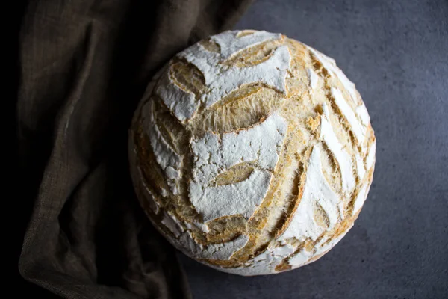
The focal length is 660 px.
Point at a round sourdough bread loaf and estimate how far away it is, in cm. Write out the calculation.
Position in the image: (252, 152)
Opposite edges: (154, 78), (349, 228)
Size in the image = sqrt((349 - 154)^2 + (228 - 78)^2) = 246 px
Real size: about 22.5 cm
Depth = focal length * real size / size in the image = 660 * 22.5 / 246 = 60.4 cm
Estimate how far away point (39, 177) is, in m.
0.657
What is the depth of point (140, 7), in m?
0.695
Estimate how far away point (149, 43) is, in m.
0.697
